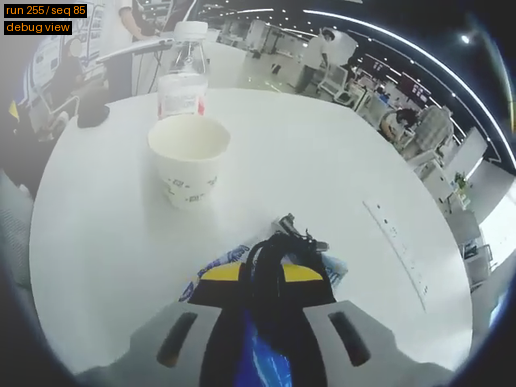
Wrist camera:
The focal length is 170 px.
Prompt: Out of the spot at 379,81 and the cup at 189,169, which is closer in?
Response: The cup at 189,169.

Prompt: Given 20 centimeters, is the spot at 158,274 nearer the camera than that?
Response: Yep.

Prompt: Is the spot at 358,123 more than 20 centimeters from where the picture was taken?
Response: Yep.

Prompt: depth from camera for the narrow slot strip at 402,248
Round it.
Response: Roughly 23 centimeters.

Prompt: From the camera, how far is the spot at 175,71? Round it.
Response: Roughly 12 centimeters.

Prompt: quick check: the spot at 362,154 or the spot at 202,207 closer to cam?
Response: The spot at 202,207.

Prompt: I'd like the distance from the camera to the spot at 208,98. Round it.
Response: Roughly 36 centimeters.

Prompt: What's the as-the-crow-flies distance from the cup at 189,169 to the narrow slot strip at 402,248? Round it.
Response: Roughly 36 centimeters.

